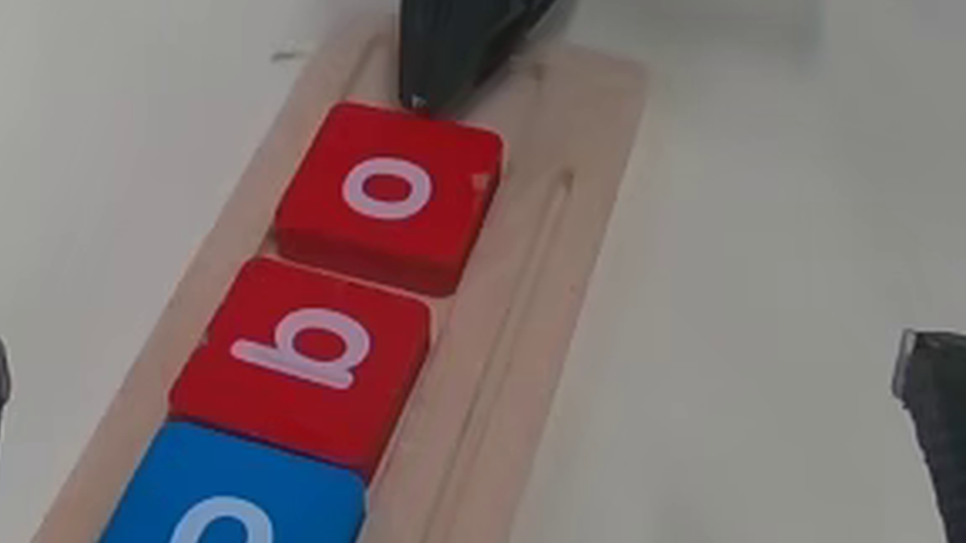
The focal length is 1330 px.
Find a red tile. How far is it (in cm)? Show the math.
Location: (306, 363)
Edge pixels: (209, 330), (407, 393)
Span in the image = sqrt((407 - 209)^2 + (393 - 330)^2) = 208 px
Real span ≈ 3.1 cm
Distance from the camera = focal length * real span / span in the image = 1330 * 3.1 / 208 = 19.8 cm
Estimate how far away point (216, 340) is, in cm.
19.4
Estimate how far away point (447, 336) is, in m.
0.20
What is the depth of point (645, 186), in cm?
22.2
